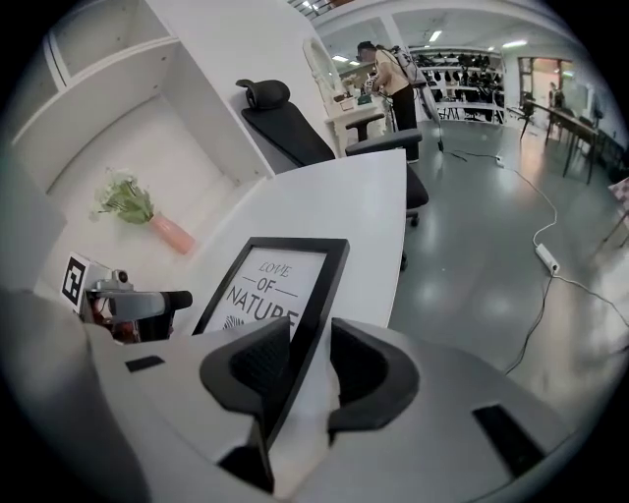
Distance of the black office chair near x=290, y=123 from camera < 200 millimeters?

No

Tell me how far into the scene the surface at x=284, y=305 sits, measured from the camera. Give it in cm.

Approximately 13.0 centimeters

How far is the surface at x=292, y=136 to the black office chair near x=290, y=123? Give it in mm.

Approximately 109 millimeters

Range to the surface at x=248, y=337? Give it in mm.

Approximately 69 millimeters

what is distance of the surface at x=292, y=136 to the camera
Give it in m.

Approximately 0.572 meters

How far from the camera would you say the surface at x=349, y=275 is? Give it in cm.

Approximately 12.8 centimeters

